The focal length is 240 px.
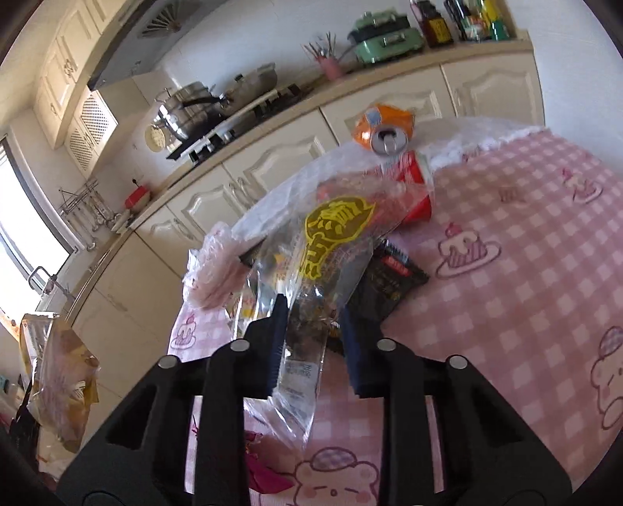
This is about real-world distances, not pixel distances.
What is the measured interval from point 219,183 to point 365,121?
2.333 ft

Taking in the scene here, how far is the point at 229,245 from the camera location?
0.282 meters

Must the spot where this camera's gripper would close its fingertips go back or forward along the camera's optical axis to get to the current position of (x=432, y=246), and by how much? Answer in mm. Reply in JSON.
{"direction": "forward", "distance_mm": 47}

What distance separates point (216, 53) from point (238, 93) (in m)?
0.547

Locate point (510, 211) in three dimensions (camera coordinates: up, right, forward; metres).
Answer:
(0.024, 0.166, 0.152)

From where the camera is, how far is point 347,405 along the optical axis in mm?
121

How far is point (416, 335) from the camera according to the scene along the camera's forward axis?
134 millimetres

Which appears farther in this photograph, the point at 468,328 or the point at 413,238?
the point at 413,238

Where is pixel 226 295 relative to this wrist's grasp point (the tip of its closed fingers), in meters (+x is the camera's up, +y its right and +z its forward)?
(-0.029, -0.104, 0.137)

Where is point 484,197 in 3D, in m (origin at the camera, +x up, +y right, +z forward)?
(0.038, 0.157, 0.177)

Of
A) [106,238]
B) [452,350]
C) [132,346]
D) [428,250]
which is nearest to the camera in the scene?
[452,350]

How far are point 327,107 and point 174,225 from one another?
0.920 meters

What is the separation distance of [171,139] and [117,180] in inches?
29.79

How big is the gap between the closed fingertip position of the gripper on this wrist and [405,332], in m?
0.064

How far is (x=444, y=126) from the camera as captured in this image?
30.1cm

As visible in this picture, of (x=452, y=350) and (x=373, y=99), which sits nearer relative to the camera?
(x=452, y=350)

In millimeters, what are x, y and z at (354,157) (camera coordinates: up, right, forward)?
(130, 66, 363)

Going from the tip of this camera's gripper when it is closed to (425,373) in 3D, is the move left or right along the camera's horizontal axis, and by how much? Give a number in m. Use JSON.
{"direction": "right", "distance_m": 0.037}

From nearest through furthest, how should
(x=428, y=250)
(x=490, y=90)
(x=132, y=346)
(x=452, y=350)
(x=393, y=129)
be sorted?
(x=452, y=350), (x=428, y=250), (x=393, y=129), (x=490, y=90), (x=132, y=346)

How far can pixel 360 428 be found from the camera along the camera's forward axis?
106 millimetres

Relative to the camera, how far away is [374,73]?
0.562 meters

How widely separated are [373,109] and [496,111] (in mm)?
605

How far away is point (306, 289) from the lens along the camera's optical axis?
0.388 feet

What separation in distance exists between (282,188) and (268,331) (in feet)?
1.181

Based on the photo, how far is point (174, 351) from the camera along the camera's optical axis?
23.8cm

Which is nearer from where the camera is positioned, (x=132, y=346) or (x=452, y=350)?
(x=452, y=350)

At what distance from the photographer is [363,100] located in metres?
0.626
